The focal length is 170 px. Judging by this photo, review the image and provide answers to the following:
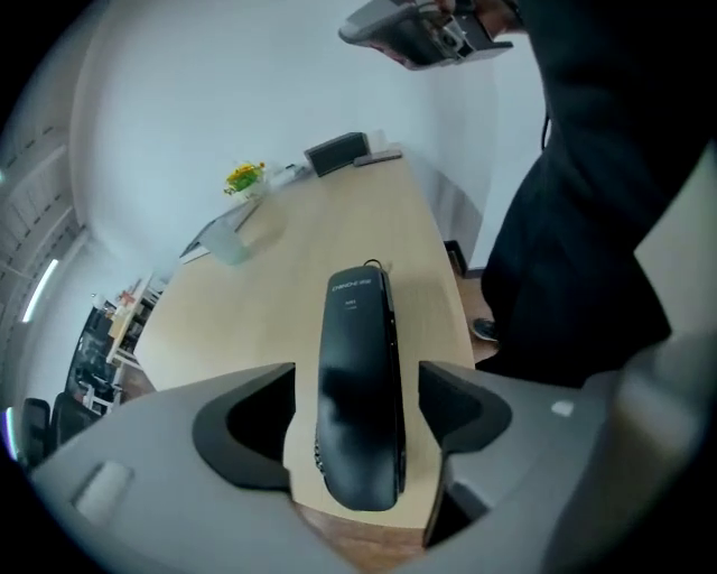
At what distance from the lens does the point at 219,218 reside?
0.657 metres

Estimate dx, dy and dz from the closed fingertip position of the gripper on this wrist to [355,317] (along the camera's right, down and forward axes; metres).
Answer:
(-0.009, -0.028, 0.013)

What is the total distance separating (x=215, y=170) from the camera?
2.385 feet

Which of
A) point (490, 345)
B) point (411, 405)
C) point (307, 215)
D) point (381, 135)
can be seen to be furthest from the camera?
point (490, 345)

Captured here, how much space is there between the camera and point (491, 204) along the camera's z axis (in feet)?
2.091

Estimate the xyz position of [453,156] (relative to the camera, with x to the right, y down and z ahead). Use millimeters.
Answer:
(451, -602, 623)

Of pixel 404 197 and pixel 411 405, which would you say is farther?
pixel 404 197

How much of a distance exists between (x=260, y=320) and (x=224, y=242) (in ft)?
0.738

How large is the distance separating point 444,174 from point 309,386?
38.64 inches

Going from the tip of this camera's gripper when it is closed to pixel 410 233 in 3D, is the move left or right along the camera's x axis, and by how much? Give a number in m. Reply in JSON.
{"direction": "right", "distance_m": 0.071}

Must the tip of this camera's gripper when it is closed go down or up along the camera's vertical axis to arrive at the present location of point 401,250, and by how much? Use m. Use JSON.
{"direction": "up", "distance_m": 0.099}

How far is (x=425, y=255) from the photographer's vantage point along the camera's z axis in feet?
0.687

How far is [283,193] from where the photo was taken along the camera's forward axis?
0.566 m

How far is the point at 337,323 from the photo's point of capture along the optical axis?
4.92 inches

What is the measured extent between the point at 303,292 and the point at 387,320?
6.04 inches

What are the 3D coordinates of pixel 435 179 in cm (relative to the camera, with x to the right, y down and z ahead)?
(39.5, -53.0, 73.8)

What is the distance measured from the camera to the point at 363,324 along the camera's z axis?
0.119 meters

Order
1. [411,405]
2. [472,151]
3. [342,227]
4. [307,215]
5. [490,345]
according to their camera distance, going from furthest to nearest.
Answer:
[490,345] > [472,151] > [307,215] > [342,227] > [411,405]

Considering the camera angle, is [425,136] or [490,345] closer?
[425,136]

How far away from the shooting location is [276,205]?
1.651ft

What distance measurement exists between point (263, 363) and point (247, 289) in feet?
0.518

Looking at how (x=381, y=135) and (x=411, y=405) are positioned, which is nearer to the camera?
(x=411, y=405)

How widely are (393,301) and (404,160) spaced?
18.81 inches

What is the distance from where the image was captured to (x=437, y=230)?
0.754ft

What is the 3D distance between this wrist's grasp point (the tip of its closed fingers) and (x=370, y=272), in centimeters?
7.1

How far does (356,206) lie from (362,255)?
15.0 cm

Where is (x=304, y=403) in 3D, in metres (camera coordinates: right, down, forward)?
(-0.053, 0.119, 0.143)
